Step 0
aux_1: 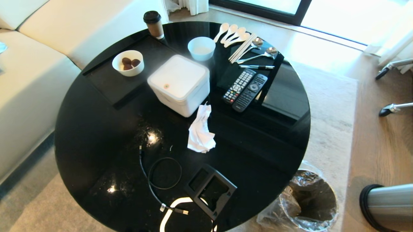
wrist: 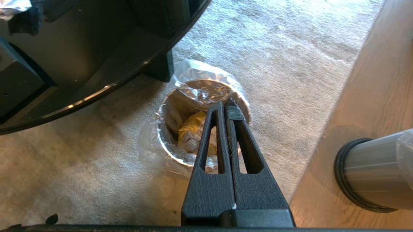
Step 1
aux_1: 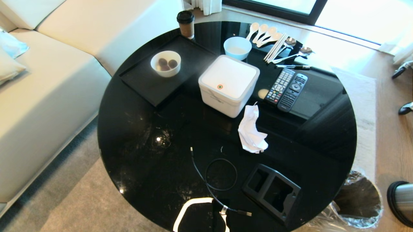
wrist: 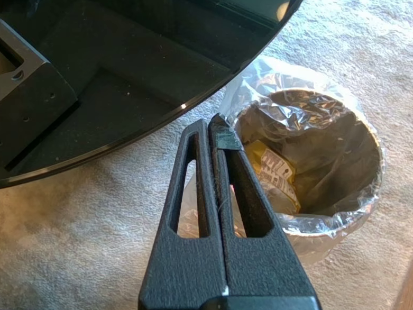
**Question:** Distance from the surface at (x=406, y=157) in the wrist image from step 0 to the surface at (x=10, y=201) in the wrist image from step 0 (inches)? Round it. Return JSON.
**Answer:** {"result_in": 45}

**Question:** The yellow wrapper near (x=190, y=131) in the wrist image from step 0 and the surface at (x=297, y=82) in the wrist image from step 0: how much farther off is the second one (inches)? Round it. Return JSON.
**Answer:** {"result_in": 11}

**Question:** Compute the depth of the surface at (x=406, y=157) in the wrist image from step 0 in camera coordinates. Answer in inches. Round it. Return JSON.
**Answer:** {"result_in": 18}

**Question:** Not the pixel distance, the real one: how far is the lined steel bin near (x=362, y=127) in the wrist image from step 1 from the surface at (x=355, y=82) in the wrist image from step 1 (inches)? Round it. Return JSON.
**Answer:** {"result_in": 17}

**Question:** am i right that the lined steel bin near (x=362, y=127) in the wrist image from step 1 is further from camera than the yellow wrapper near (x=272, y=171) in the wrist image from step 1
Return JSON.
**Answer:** {"result": false}

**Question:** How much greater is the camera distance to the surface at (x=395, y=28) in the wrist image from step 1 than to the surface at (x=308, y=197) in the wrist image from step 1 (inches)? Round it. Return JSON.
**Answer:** {"result_in": 11}

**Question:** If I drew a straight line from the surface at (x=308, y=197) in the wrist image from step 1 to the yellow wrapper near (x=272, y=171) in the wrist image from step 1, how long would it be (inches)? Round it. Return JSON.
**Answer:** {"result_in": 3}

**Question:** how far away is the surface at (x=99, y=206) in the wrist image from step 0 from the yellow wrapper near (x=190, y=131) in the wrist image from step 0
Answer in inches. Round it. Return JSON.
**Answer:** {"result_in": 17}

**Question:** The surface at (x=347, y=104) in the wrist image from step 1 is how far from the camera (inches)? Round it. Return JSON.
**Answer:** {"result_in": 17}

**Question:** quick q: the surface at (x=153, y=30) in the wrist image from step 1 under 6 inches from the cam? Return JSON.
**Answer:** {"result": false}

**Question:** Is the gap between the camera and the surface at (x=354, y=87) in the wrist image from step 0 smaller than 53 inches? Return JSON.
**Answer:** {"result": true}

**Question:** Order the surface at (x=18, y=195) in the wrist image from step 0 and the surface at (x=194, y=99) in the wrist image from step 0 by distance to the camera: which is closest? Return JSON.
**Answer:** {"result": "surface at (x=194, y=99) in the wrist image from step 0"}

